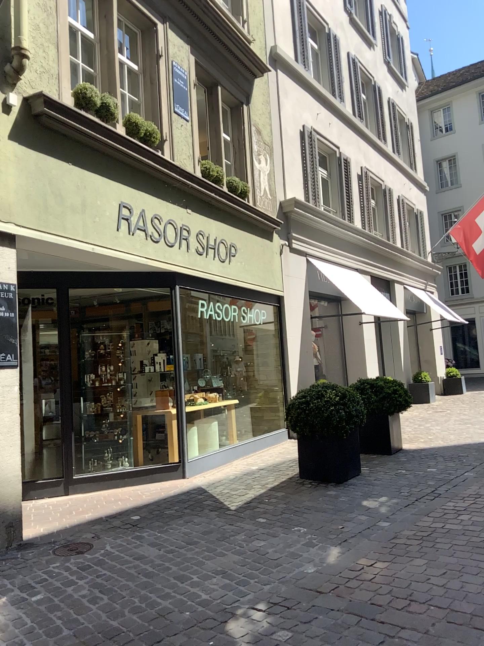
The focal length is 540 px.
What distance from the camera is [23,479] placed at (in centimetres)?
450

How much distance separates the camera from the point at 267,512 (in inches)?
181

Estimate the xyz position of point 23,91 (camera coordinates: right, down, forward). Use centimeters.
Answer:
(-190, -199, 464)

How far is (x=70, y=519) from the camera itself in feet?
14.8

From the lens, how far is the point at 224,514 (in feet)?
14.9

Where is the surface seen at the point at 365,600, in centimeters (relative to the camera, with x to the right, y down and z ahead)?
(65, 148, 284)

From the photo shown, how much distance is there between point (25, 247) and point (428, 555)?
154 inches

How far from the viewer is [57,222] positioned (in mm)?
4625

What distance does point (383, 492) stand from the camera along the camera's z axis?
4.98m

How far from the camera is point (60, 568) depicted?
139 inches

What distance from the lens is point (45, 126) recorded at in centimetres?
465

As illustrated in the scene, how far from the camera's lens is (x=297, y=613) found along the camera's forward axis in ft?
9.16

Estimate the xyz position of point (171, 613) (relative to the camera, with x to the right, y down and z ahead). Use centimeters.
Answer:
(-39, 158, 291)

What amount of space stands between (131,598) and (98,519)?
1569 mm
